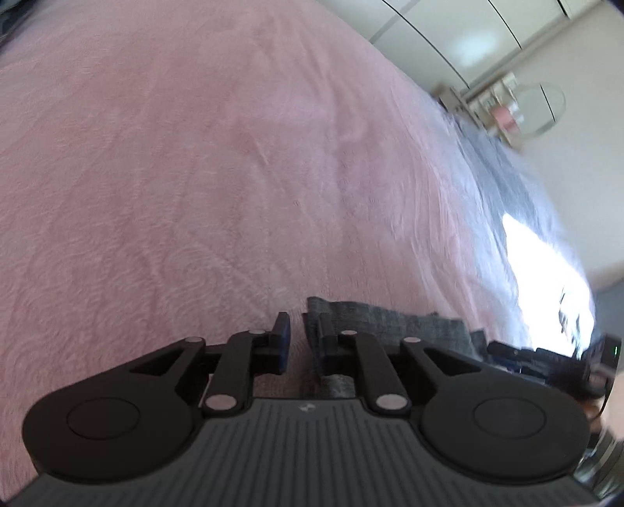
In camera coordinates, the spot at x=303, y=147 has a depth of 298 millimetres.
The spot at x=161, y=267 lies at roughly 154 millimetres from the camera.
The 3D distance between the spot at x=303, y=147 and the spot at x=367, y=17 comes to 1928 millimetres.
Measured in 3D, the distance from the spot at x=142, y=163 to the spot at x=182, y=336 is 122 millimetres.
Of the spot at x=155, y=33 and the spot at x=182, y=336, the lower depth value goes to the spot at x=182, y=336.
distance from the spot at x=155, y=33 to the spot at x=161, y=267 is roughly 295 millimetres
